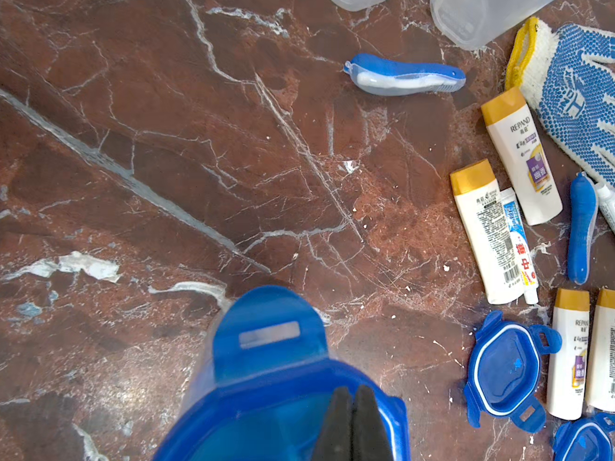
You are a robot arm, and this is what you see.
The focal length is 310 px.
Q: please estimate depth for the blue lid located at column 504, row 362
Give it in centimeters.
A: 30.8 centimeters
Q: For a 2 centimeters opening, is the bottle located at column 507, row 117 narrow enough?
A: nope
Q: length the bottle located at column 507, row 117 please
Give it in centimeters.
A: 11.8 centimeters
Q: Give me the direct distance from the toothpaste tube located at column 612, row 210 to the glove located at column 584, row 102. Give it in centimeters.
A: 11.5 centimeters
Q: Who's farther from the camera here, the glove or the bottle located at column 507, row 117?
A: the glove
